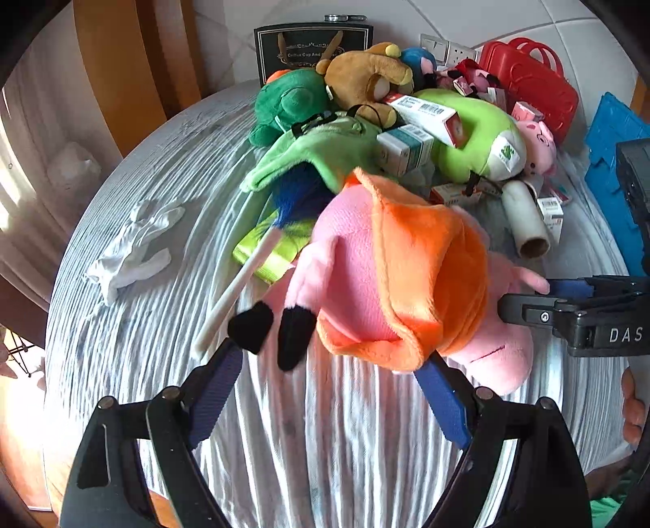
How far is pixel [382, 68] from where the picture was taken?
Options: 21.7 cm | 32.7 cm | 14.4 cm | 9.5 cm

21.7 cm

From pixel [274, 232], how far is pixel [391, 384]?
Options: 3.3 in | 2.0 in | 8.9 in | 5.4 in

5.4 in

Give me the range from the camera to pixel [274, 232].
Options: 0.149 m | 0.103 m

0.149 m

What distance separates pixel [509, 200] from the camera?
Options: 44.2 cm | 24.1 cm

24.1 cm

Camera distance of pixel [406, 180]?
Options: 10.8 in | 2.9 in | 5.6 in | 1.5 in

10.8 in

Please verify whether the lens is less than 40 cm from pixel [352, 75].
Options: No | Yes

Yes

